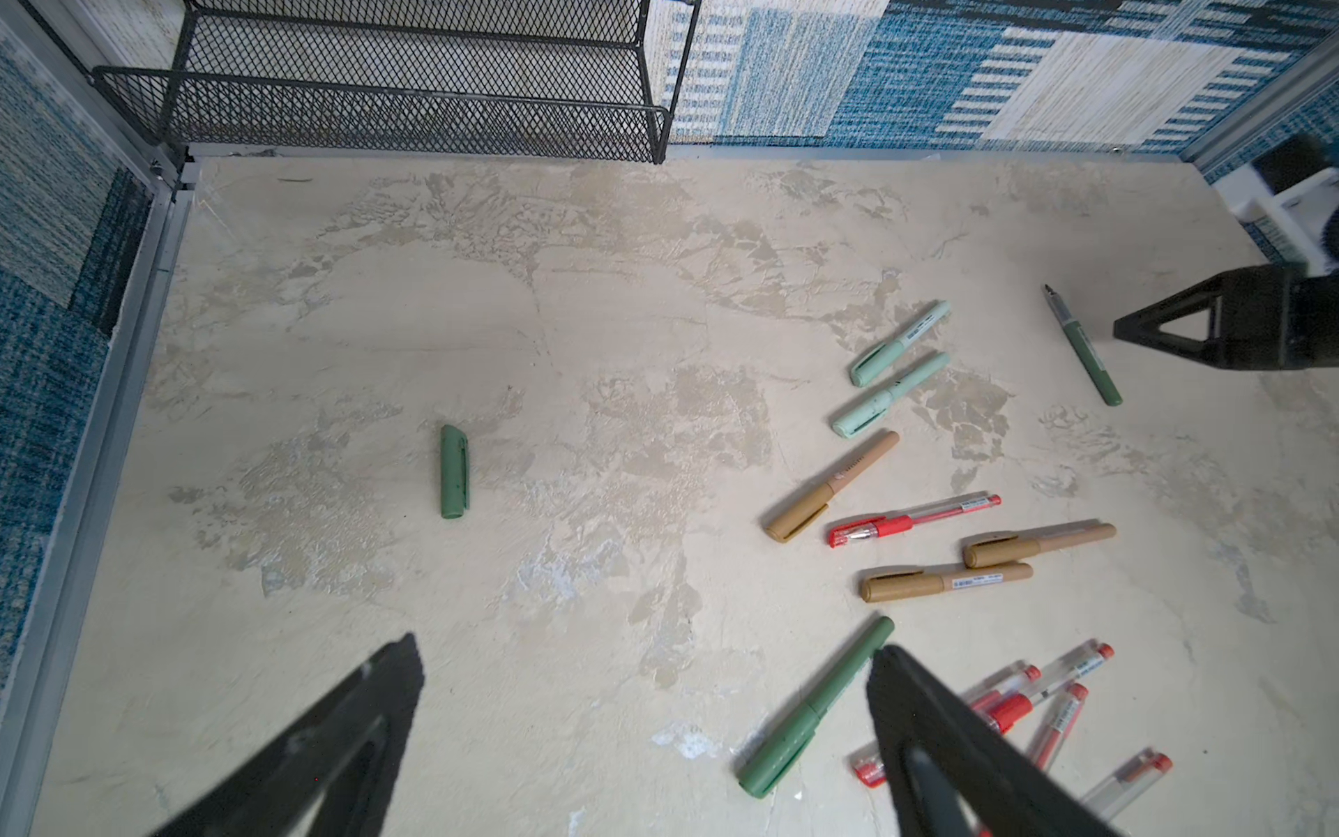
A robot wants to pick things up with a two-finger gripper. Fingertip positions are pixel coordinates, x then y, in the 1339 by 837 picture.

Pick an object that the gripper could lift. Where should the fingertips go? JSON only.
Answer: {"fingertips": [[427, 478], [485, 471]]}

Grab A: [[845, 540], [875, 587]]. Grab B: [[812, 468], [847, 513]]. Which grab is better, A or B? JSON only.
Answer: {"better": "B", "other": "misses"}

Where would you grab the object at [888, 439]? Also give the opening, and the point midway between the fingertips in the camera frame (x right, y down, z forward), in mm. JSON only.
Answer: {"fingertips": [[819, 462], [849, 503]], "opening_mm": 34, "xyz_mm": [143, 55, 350]}

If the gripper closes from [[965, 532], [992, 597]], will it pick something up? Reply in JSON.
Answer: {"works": true}

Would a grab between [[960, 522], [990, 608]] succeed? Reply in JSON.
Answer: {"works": true}

